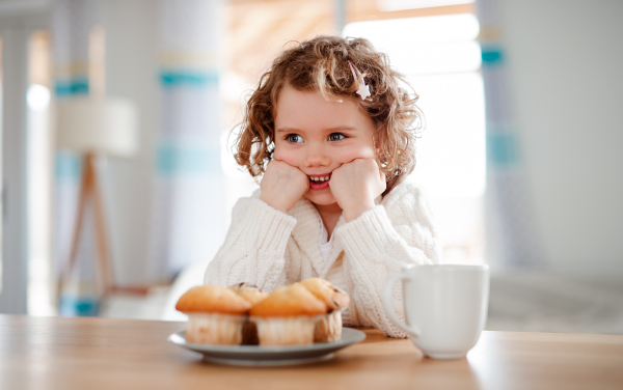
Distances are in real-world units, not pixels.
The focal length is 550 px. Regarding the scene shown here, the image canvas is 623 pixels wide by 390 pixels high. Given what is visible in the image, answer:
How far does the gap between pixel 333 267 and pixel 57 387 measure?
708mm

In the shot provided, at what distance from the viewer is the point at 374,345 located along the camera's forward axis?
0.71 meters

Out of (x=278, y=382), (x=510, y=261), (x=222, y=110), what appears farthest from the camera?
(x=222, y=110)

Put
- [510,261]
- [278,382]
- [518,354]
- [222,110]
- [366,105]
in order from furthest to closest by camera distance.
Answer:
1. [222,110]
2. [510,261]
3. [366,105]
4. [518,354]
5. [278,382]

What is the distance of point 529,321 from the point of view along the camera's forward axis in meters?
2.42

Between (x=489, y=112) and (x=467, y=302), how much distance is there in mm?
2563

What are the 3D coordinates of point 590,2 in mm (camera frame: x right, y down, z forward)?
(1531, -1058, 3010)

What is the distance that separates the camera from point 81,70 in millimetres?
3729

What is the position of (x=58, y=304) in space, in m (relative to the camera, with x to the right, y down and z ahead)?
(-1.67, 0.73, 3.63)

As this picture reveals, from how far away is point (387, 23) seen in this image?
10.8 feet

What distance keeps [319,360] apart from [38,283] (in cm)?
408

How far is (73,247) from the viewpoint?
3.30 m

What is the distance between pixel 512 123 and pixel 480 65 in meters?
0.38

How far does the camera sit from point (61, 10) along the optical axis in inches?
147

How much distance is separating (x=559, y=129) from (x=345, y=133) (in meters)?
2.32

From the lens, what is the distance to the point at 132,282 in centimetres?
376

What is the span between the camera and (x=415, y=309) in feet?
2.08

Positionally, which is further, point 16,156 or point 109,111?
point 16,156

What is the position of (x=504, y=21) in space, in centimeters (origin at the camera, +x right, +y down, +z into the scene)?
(107, -97, 304)

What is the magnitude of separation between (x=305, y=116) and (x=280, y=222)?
0.22 m

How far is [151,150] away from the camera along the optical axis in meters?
3.76

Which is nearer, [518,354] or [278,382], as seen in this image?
[278,382]

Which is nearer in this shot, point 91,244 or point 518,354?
point 518,354
